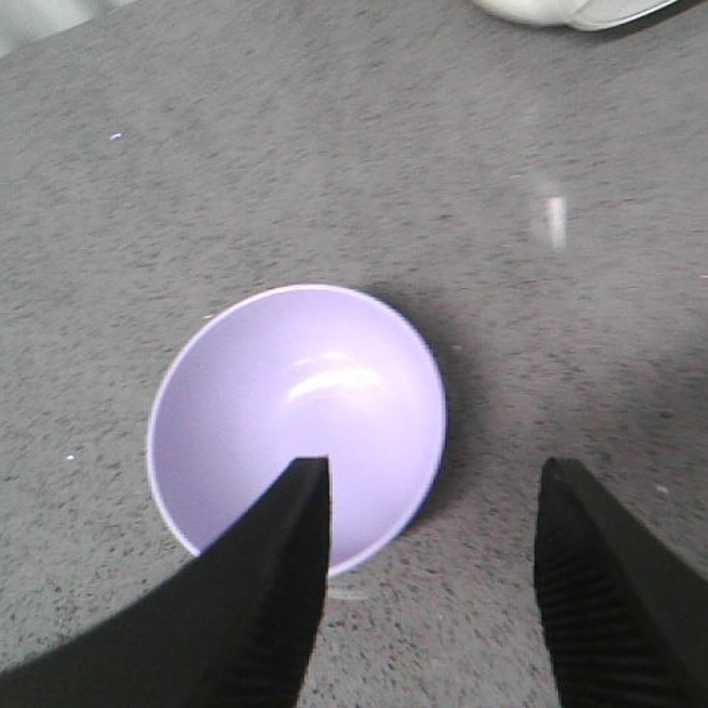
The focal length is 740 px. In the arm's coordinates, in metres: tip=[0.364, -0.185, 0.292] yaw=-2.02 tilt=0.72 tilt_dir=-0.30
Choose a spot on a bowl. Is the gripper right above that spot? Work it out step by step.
Bowl: at (297, 398)
Where the gripper would land: (485, 561)
Error right in the picture ≈ -0.092 m
Error up in the picture ≈ 0.076 m
Picture right, in the arm's axes = (cos(yaw), sin(yaw)) = (cos(-2.02), sin(-2.02)) = (-0.434, -0.901)
Picture up, in the arm's axes = (-sin(yaw), cos(yaw)) = (0.901, -0.434)
Move = error right × picture right + error up × picture up = -0.092 × (-0.434, -0.901) + 0.076 × (0.901, -0.434) = (0.108, 0.050) m
Target = tip + move = (0.364, -0.185) + (0.108, 0.050) = (0.472, -0.135) m
Length of the move = √(0.108² + 0.050²) = 0.119 m
Lined up (within 0.02 m)? 0.119 ≥ 0.02, so no
